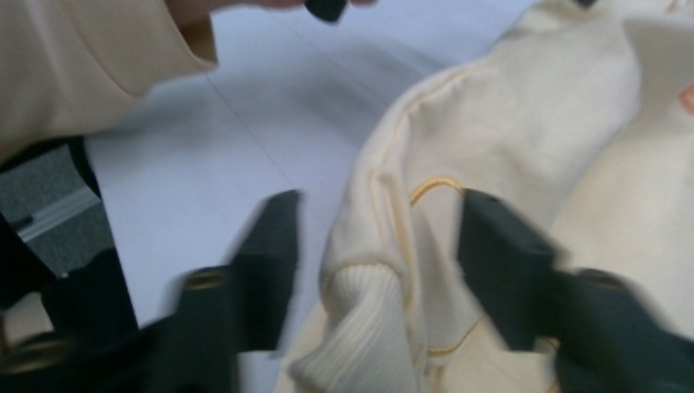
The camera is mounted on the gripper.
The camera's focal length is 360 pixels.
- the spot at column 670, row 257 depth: 171 mm.
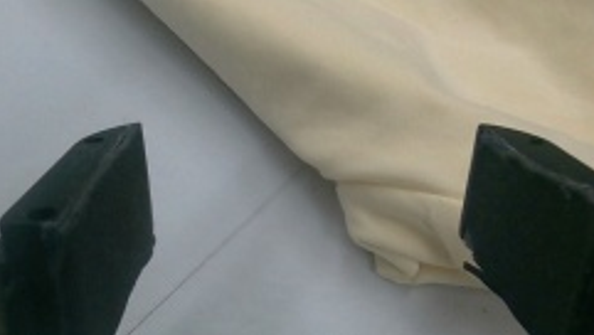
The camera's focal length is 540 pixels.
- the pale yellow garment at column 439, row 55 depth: 207 mm.
